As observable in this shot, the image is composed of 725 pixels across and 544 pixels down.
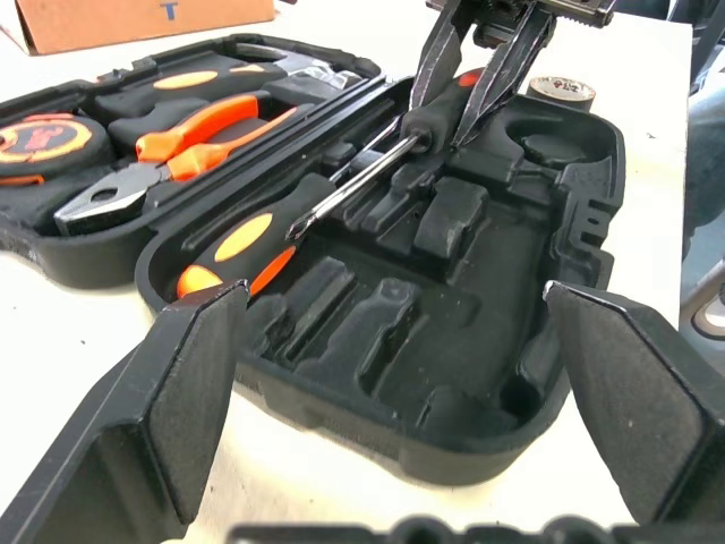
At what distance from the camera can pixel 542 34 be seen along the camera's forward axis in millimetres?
213

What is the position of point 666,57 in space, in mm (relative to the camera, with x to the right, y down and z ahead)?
(333, -234, 484)

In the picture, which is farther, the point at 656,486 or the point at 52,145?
the point at 52,145

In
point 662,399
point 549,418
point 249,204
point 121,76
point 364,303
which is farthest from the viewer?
point 121,76

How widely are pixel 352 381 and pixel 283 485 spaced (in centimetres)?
3.7

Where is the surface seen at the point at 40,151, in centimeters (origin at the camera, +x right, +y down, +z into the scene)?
(-15.0, -5.6, 20.6)

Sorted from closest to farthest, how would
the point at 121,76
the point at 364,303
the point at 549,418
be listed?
the point at 549,418, the point at 364,303, the point at 121,76

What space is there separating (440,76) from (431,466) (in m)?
0.20

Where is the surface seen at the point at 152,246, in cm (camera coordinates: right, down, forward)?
(-7.4, -0.9, 15.7)

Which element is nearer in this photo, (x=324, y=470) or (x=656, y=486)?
(x=656, y=486)

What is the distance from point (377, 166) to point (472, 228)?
0.170 ft

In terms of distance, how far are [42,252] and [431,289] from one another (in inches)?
5.90

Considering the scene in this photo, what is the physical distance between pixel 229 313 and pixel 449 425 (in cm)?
7.8

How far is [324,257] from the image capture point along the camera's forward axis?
178mm

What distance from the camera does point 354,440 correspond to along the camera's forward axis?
13.0cm

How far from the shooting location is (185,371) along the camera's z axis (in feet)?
0.23

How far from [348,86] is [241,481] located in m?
0.25

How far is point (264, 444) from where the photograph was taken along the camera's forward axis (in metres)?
0.14

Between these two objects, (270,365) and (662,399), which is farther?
(270,365)

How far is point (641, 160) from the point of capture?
0.30 metres

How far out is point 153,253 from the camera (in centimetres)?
15.5

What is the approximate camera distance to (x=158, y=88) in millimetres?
265

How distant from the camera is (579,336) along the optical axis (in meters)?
0.09
